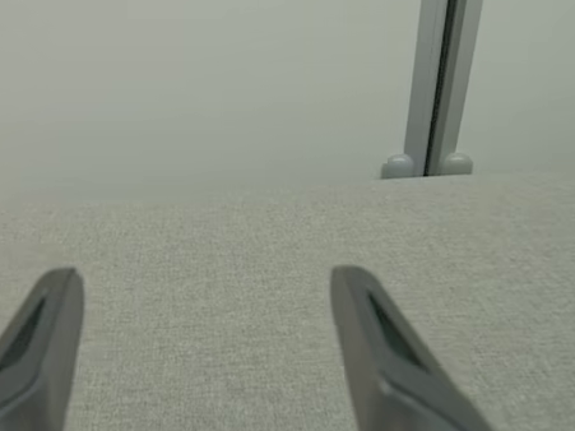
the surface at 137,73 observed depth: 28.0 in
distance from the surface at 176,180 to the surface at 47,343: 27.9 in
camera-to-surface at 93,54 distance: 27.3 in
